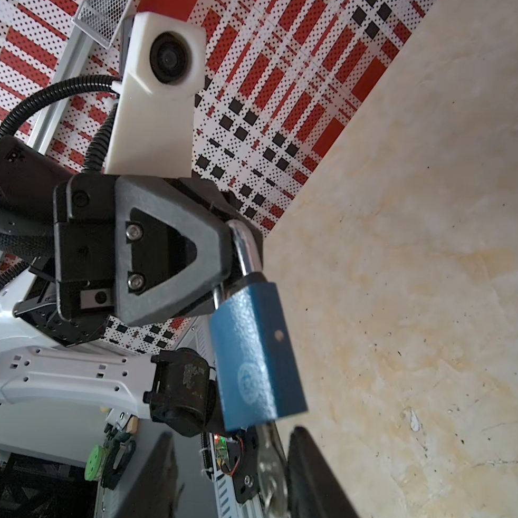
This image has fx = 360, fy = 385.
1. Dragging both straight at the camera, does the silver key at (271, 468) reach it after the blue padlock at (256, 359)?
yes
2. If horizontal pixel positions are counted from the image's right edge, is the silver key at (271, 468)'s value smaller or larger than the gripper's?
smaller
